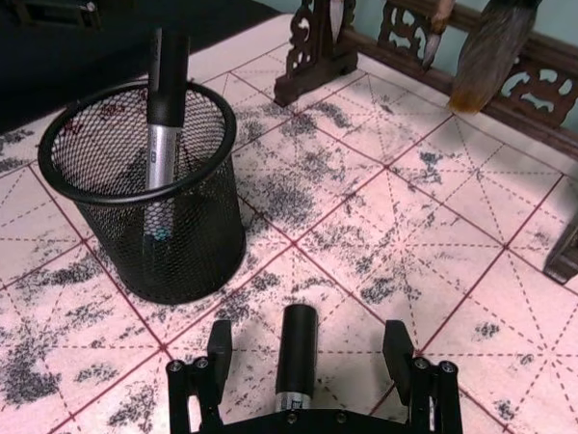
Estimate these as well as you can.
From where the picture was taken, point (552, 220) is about 0.262 metres away.
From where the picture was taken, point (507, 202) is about 0.272 metres away.
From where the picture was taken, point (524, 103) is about 0.237 metres away.
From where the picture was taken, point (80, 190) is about 0.150 metres away.
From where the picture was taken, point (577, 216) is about 0.265 metres away.
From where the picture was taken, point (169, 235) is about 0.176 metres away.
